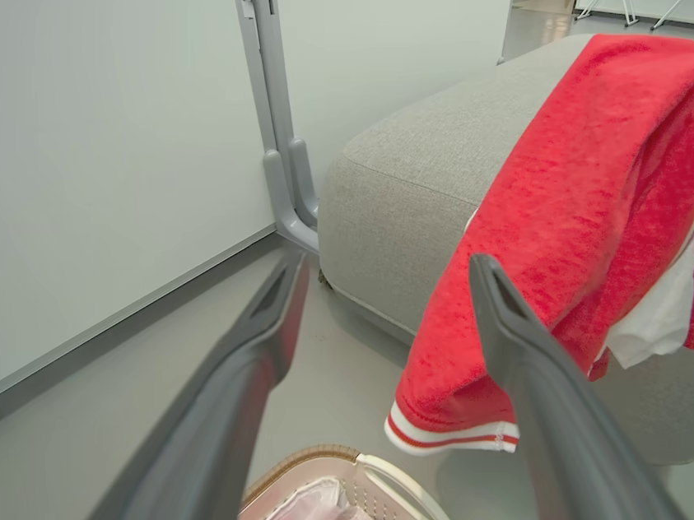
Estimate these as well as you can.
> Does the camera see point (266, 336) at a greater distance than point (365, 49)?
no
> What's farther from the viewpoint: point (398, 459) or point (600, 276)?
Point (398, 459) is deeper.
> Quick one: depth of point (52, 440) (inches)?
Around 24.2 inches.
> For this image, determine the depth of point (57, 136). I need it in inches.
22.1 inches.
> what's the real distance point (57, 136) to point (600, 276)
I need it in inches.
I get 26.0 inches.
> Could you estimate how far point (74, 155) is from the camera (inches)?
Approximately 23.0 inches.
